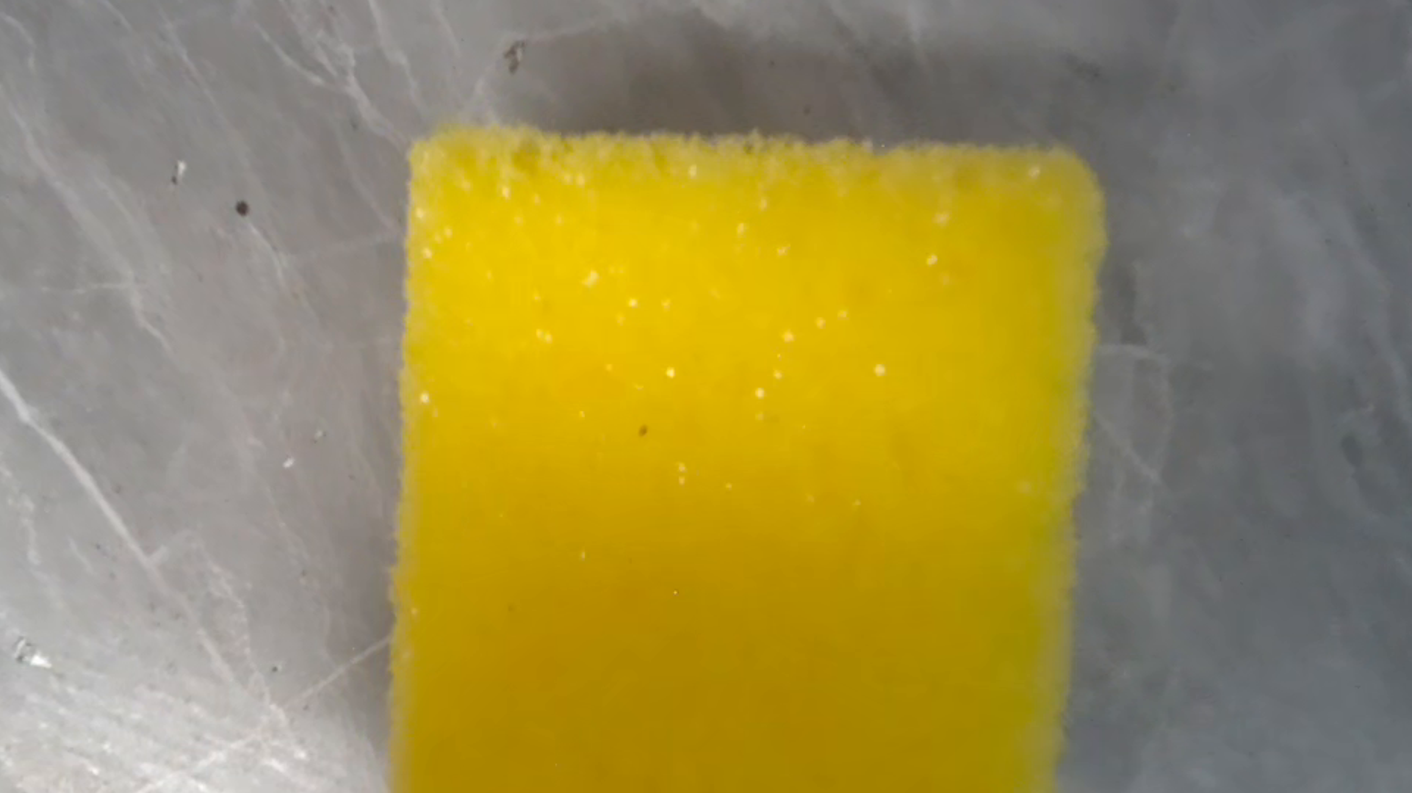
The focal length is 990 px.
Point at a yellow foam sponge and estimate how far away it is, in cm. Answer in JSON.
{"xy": [744, 354], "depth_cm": 10.6}
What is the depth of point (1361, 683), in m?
0.142
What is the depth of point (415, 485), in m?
0.110
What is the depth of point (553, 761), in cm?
11.0
